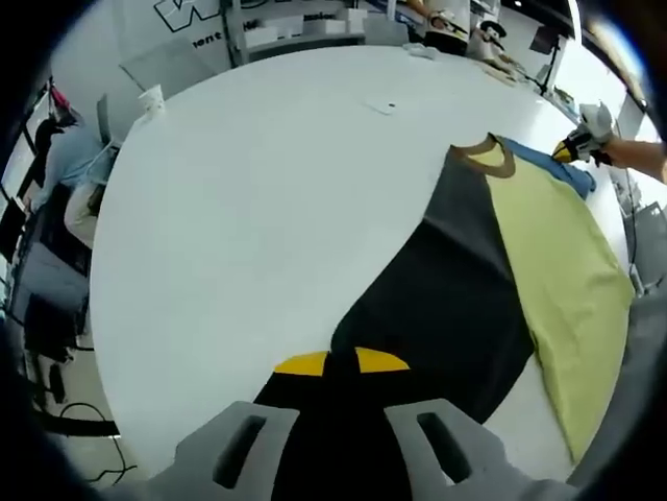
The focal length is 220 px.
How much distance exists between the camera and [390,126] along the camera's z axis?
243 mm

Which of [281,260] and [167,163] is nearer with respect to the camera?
[281,260]

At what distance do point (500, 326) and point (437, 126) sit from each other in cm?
26.3

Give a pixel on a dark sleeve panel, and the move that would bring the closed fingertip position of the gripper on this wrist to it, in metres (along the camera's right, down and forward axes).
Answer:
[438, 303], offset (0.068, -0.016, 0.007)

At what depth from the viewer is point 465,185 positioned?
0.622 ft

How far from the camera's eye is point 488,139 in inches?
9.69

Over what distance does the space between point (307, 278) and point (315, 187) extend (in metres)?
0.084

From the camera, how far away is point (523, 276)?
0.464ft

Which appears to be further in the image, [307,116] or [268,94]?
[268,94]

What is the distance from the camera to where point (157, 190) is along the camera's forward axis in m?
0.199

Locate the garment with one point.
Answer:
(541, 261)

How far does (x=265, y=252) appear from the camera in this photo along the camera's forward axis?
0.158 meters

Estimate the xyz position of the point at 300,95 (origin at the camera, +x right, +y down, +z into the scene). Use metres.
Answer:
(-0.061, -0.255, 0.297)

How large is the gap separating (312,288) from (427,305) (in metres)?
0.077

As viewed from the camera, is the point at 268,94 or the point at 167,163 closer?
the point at 167,163

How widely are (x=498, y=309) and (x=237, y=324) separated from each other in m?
0.187

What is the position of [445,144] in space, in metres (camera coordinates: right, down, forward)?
(0.134, -0.132, 0.230)

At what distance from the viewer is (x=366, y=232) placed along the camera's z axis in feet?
0.545

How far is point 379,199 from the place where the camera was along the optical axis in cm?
18.2
